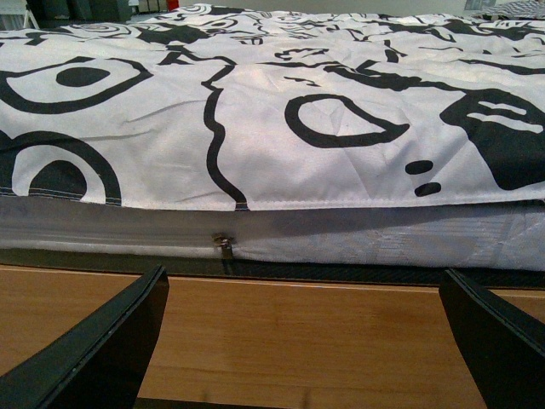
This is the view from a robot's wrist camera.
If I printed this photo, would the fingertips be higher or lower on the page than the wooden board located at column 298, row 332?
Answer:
In the photo, the fingertips appear higher than the wooden board located at column 298, row 332.
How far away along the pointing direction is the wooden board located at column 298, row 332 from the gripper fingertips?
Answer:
I'd say 101 millimetres.
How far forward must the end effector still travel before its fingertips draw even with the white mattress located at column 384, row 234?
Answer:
Roughly 105 millimetres ahead of the tips.
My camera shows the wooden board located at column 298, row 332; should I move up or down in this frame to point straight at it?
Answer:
Should be down.
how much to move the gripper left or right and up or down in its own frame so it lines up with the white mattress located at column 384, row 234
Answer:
You'd move 64 millimetres right and 55 millimetres down.
